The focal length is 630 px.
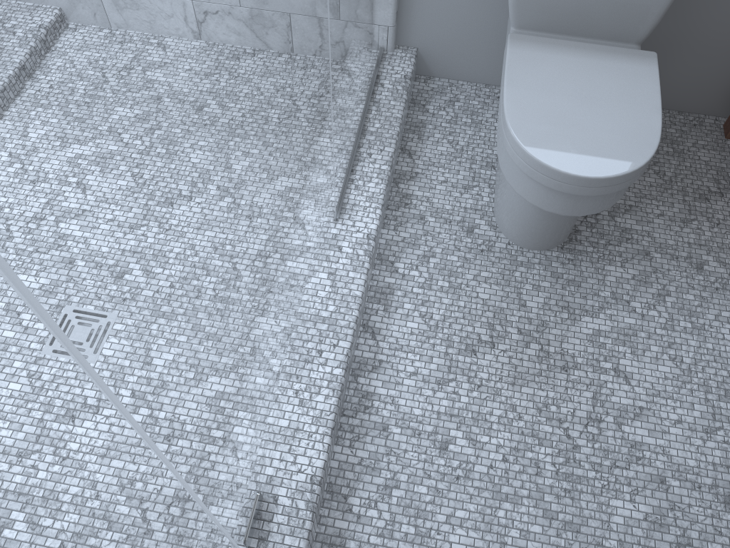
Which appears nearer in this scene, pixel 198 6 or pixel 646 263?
pixel 646 263

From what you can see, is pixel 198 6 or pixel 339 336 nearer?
pixel 339 336

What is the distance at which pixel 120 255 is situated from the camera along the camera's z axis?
6.77ft

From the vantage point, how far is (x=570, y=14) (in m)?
1.59

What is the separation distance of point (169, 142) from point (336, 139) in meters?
0.59

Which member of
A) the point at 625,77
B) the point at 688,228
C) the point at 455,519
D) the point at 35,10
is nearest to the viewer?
the point at 455,519

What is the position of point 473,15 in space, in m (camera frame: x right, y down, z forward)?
(0.33, -0.79, 1.93)

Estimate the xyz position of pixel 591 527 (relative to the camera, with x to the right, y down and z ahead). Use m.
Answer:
(0.49, 0.55, 1.36)

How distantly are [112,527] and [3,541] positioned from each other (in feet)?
1.44

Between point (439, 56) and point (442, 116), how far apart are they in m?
0.21

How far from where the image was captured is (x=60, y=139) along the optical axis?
236 cm

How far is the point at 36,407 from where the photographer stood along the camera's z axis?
2.02 metres

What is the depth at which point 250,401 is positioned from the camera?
168 centimetres

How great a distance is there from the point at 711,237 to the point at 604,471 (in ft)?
2.60

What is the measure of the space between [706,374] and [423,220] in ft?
2.71

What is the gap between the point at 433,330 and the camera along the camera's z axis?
5.30 feet

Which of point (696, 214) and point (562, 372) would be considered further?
point (696, 214)

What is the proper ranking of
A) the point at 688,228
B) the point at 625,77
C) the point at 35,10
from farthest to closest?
1. the point at 35,10
2. the point at 688,228
3. the point at 625,77

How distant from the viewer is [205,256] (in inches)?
73.5

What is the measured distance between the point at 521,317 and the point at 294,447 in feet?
2.24

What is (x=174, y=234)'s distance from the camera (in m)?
1.97

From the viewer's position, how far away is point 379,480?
1.41 m

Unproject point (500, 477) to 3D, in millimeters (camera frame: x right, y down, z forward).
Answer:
(303, 455, 1418)
